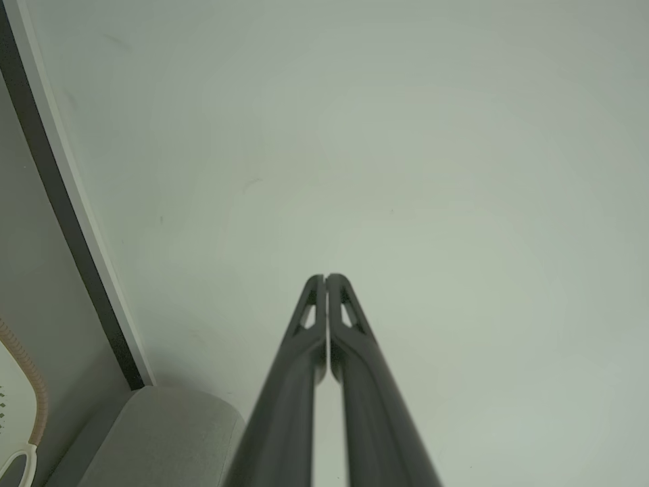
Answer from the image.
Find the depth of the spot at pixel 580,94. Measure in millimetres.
494 mm
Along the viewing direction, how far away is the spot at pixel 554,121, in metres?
0.513 m
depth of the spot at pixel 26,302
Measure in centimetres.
52.9 cm
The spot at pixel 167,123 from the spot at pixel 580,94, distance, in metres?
0.635 m
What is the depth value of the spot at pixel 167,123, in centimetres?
52.2 cm
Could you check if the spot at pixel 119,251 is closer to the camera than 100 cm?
yes
